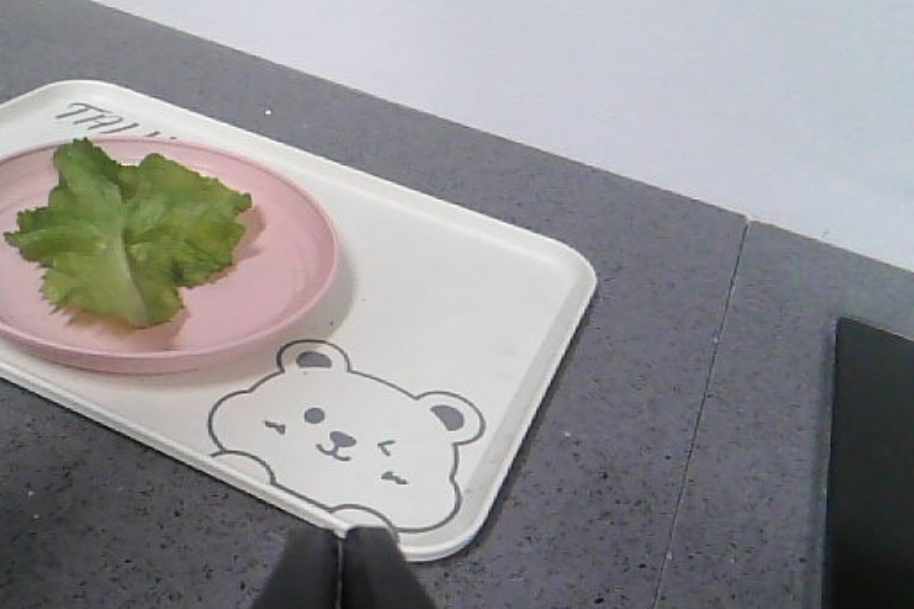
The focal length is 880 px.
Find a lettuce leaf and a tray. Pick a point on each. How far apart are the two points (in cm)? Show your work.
Lettuce leaf: pixel (123, 235), depth ≈ 43.0 cm
Tray: pixel (389, 410), depth ≈ 40.0 cm
Offset in the image plane ≈ 15.3 cm
Depth offset = 43.0 - 40.0 = 3.0 cm
Total distance = √(offset in the image plane² + depth offset²) = √(15.3² + 3.0²) = 15.6 cm
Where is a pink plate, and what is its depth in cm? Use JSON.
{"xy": [285, 259], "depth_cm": 46.8}
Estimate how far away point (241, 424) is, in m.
0.378
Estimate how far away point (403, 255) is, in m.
0.505
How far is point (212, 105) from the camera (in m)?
0.644
